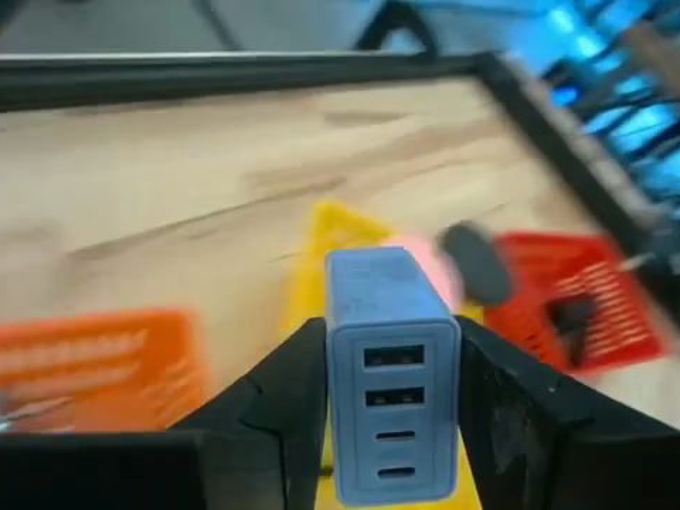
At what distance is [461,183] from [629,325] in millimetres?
196

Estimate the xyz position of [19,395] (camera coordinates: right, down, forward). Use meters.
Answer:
(-0.125, 0.055, 0.179)

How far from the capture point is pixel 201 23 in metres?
1.80

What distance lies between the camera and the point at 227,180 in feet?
1.02

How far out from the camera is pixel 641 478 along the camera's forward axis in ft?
0.15

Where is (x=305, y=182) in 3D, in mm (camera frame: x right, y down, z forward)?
(-26, -55, 347)

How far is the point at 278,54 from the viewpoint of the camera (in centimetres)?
39.0

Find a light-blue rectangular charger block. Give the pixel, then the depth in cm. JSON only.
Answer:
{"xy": [387, 371], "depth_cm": 9.1}

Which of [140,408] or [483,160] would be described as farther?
[483,160]

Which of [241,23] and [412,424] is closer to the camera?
[412,424]

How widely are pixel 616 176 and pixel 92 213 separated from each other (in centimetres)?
68.8

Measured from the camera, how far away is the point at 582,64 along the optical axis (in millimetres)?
2137

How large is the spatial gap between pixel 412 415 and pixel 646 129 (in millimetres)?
3209

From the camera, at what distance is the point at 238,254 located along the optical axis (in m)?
0.28

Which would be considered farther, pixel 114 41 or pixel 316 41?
pixel 316 41

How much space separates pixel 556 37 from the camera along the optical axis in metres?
4.00

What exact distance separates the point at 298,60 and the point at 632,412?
397 mm

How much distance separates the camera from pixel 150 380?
0.21 metres
